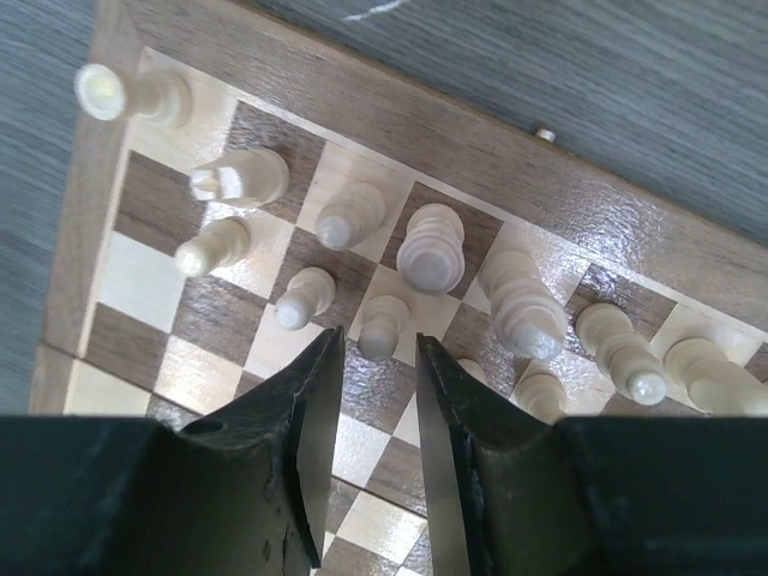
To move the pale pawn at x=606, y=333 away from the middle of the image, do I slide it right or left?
right
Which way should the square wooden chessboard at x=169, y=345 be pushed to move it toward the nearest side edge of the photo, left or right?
left
